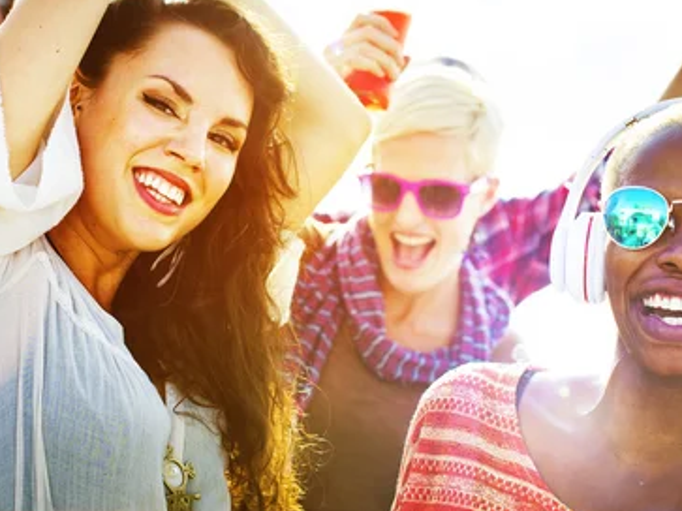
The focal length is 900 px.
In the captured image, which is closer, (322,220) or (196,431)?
(196,431)

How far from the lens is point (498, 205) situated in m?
4.35

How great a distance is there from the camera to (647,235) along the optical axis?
2.22 m

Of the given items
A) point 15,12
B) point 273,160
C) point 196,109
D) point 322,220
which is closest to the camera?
point 15,12

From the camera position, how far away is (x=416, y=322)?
3.77 m

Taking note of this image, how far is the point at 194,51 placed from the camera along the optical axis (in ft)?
7.94

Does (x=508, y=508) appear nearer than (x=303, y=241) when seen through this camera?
Yes

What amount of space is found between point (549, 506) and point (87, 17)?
63.5 inches

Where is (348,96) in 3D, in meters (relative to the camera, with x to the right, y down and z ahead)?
(0.02, -0.54, 3.03)

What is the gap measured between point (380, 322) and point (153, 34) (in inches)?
64.4

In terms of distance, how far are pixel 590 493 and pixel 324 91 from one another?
150 cm

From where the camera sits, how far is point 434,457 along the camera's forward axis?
243cm

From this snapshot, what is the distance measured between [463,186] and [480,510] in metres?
1.75

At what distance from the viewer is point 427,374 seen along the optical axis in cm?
350

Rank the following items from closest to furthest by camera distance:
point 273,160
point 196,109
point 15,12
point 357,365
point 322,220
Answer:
1. point 15,12
2. point 196,109
3. point 273,160
4. point 357,365
5. point 322,220

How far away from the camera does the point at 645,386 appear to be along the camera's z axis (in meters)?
2.31

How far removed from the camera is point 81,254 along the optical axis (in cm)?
238

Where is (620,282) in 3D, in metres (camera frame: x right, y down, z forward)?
(0.71, 0.07, 2.29)

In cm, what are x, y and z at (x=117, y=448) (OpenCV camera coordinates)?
(-52, 45, 210)

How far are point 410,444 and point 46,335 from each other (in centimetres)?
105

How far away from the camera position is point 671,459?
7.53 feet

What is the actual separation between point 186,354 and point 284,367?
1.91ft

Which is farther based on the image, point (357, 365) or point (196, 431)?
point (357, 365)
